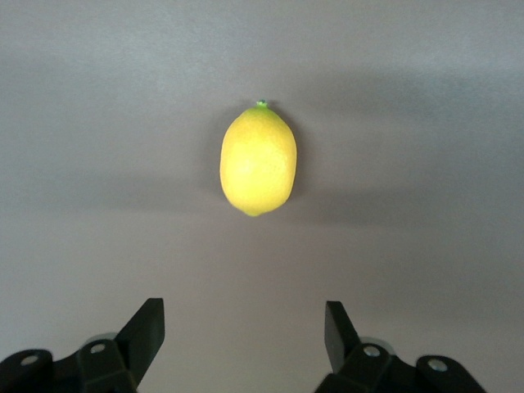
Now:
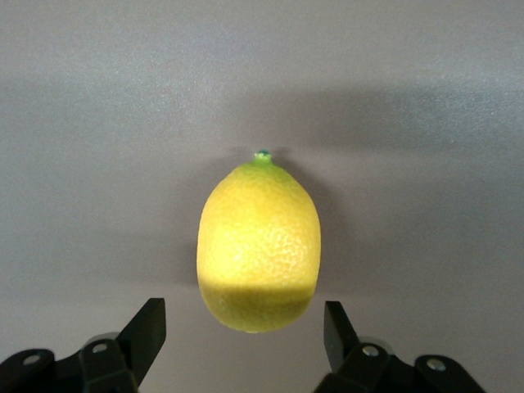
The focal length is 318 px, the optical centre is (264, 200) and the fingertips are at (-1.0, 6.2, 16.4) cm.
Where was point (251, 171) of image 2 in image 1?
[255, 112]
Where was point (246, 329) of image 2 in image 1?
[250, 211]
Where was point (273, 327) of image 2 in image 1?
[266, 207]
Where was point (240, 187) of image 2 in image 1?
[248, 121]
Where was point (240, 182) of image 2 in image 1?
[248, 118]
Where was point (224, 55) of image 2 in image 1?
[238, 36]
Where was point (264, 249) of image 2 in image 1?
[262, 156]
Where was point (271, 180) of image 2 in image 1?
[266, 117]
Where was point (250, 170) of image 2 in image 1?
[254, 111]
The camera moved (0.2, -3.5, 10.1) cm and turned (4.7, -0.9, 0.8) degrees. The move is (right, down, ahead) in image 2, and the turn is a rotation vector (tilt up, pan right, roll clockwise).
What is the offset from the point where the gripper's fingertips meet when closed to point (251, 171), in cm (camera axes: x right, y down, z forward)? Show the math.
Same point in image 1: (255, 112)
Lens distortion: small
Corrected for the turn = (255, 112) rotated by (-4.7, 0.9, -0.8) degrees = (259, 140)
Shift in y = 140 - 171 = -31 px
Pixels from centre = 140 - 200 = -60 px
Depth = (focal length · move down - pixels from centre · move ahead) / shift = (318 · (-3.5) - (-60) · 10.1) / (-31) = (-1113 - (-606)) / (-31) = -507 / (-31) = 16.4 cm
Right of the camera = (x - centre x) · depth / focal length = (251 - 264) · 16.4 / 318 = -0.7 cm
Down from the camera = (y - centre y) · depth / focal length = (171 - 200) · 16.4 / 318 = -1.5 cm
From the fingertips = (right, down, depth) - fingertips = (-0.7, -1.5, 16.4) - (-1.0, 6.2, 16.4) = (0.3, -7.7, 0.0) cm
Between the fingers? no
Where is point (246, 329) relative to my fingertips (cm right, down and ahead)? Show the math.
Same point in image 1: (250, 211)
Lens distortion: small
Corrected for the turn = (250, 211) rotated by (-4.7, 0.9, -0.8) degrees = (255, 237)
Shift in y = 237 - 329 = -92 px
Pixels from centre = 237 - 200 = 37 px
Depth = (focal length · move down - pixels from centre · move ahead) / shift = (318 · (-3.5) - 37 · 10.1) / (-92) = (-1113 - 373.7) / (-92) = -1486.7 / (-92) = 16.2 cm
Right of the camera = (x - centre x) · depth / focal length = (246 - 264) · 16.2 / 318 = -0.9 cm
Down from the camera = (y - centre y) · depth / focal length = (329 - 200) · 16.2 / 318 = 6.6 cm
From the fingertips = (right, down, depth) - fingertips = (-0.9, 6.6, 16.2) - (-1.0, 6.2, 16.4) = (0.1, 0.4, -0.2) cm
Between the fingers? yes
